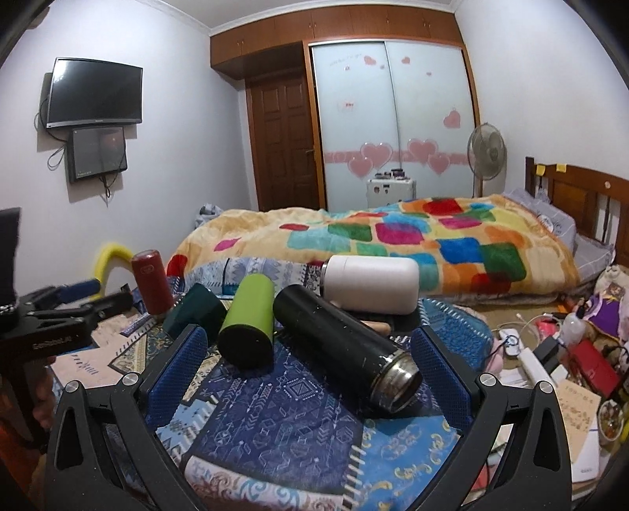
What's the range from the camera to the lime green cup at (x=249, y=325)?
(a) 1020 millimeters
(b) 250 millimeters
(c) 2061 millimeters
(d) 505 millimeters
(b)
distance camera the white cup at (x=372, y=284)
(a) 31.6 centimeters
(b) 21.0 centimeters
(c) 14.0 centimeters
(a)
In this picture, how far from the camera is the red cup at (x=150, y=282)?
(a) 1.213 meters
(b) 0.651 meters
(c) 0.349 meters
(c)
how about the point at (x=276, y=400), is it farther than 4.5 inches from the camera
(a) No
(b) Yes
(b)
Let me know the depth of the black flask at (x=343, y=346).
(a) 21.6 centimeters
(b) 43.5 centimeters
(a)
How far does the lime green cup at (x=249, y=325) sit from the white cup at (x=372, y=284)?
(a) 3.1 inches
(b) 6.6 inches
(b)
